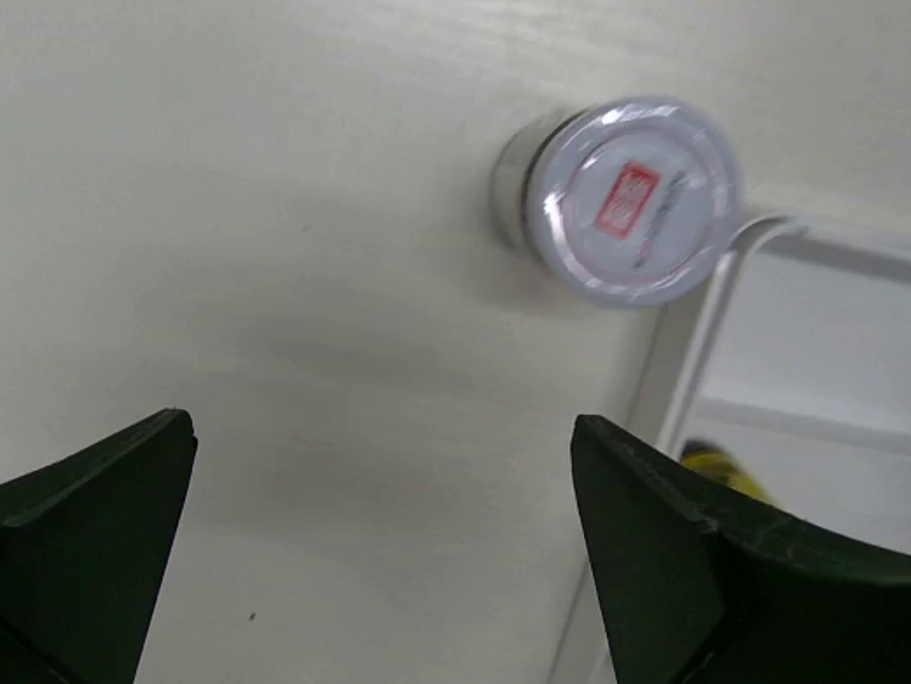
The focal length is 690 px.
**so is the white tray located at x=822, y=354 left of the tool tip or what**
no

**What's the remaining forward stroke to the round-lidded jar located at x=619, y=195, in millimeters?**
I'd say 80 mm.

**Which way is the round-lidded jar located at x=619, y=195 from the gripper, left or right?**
Going by the photo, right.

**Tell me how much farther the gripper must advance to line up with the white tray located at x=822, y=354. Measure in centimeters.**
About 11.0 cm, forward only.

